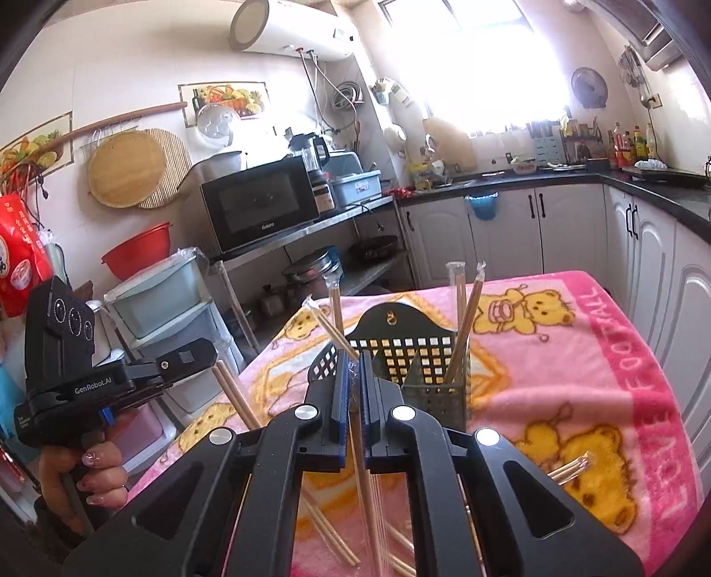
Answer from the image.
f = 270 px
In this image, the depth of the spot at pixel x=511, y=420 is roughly 26.4 centimetres.
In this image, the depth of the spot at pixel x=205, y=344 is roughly 17.0 centimetres.
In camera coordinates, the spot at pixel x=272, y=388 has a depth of 48.9 centimetres.
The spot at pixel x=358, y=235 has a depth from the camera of 191.3 centimetres.
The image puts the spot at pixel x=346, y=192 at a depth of 137.2 centimetres.
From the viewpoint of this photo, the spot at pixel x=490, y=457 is 5.7 centimetres away.
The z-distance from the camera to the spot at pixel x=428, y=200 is 150.6 centimetres.
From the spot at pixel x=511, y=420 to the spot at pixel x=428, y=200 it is 144.7 centimetres.
